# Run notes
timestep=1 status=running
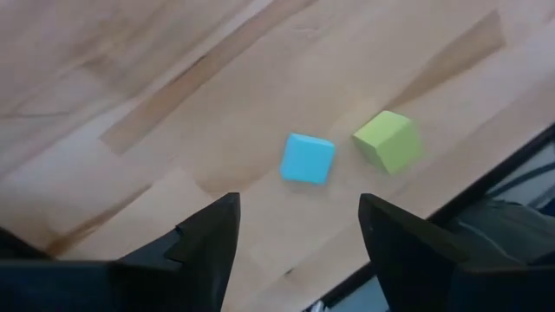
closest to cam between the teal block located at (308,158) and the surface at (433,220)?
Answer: The teal block located at (308,158)
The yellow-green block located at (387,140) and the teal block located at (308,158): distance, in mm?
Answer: Approx. 54 millimeters
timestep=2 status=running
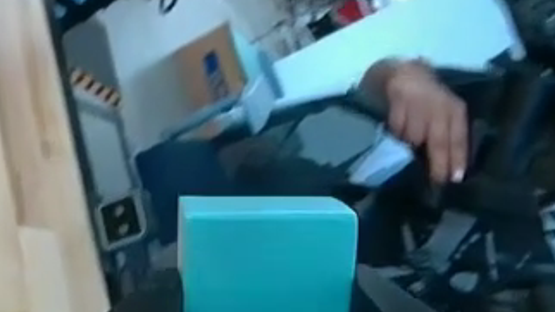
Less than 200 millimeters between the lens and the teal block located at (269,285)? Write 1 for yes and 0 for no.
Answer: 1
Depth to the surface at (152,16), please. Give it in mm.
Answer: Approx. 3403 millimeters
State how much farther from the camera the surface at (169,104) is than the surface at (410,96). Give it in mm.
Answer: Approx. 2599 millimeters
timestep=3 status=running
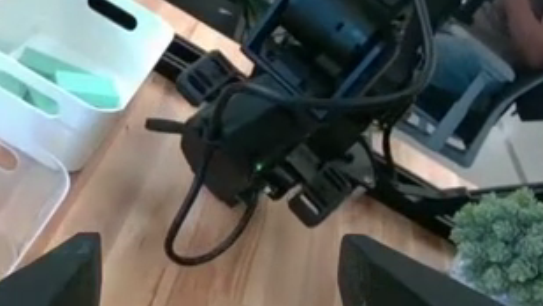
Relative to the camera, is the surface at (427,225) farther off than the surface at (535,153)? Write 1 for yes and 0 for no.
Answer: 0
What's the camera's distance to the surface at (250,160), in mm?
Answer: Approx. 407 millimeters
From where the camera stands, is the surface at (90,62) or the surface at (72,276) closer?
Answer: The surface at (72,276)
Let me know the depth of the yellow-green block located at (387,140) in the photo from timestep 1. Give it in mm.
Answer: Approx. 182 millimeters
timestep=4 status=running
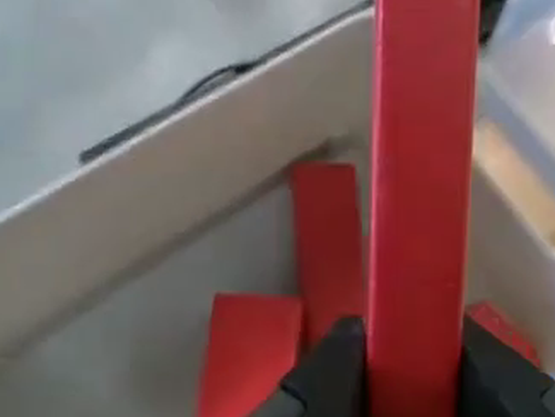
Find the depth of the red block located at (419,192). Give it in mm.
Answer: Approx. 80 millimeters
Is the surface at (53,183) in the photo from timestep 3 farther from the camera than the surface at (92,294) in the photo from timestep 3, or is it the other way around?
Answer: The surface at (53,183) in the photo from timestep 3
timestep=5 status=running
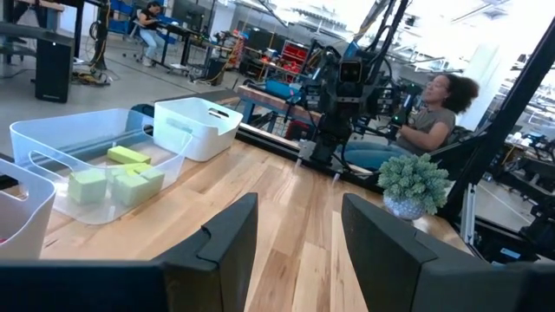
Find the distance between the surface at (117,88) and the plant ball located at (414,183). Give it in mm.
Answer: Approx. 4116 millimeters
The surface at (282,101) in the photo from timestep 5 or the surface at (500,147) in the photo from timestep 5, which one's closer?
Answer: The surface at (500,147) in the photo from timestep 5
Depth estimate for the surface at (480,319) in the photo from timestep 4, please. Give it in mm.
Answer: Approx. 196 millimeters
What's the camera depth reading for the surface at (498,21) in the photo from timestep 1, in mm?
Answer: Approx. 207 millimeters
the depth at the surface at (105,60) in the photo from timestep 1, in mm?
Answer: Approx. 153 millimeters
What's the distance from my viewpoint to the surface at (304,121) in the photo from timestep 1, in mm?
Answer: Approx. 196 millimeters
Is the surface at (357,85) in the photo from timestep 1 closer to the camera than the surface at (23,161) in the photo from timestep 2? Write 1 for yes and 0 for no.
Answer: 1
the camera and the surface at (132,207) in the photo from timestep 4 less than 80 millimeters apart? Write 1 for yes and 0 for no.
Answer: 0
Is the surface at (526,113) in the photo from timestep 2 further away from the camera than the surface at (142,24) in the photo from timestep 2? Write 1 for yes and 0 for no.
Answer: 0
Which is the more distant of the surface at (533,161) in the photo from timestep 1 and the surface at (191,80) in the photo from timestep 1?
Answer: The surface at (533,161) in the photo from timestep 1
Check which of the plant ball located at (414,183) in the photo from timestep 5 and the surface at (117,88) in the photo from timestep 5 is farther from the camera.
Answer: The surface at (117,88) in the photo from timestep 5
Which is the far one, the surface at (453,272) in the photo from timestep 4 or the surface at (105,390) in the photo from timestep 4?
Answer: The surface at (105,390) in the photo from timestep 4
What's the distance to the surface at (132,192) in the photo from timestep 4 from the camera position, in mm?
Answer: Approx. 163 millimeters
